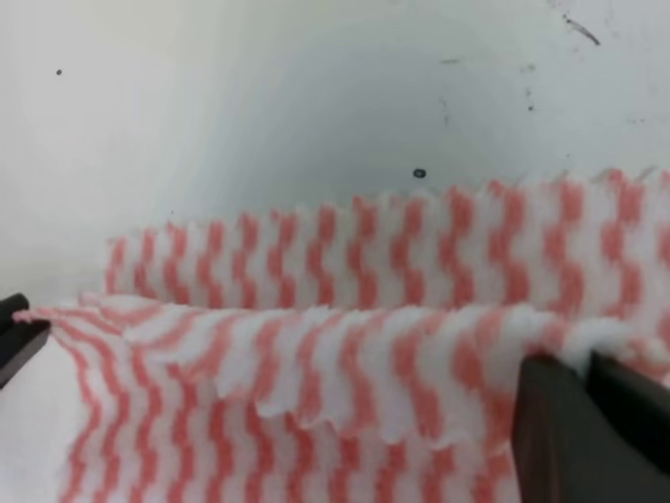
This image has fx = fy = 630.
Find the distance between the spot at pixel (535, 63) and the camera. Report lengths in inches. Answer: 7.3
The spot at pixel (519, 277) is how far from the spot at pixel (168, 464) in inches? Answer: 4.8
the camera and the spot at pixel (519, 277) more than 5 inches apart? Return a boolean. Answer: True
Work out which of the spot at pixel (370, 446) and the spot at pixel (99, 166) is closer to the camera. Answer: spot at pixel (370, 446)
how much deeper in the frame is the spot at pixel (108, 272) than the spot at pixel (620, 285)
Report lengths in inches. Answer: 3.0
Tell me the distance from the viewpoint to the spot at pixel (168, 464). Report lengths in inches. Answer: 8.0
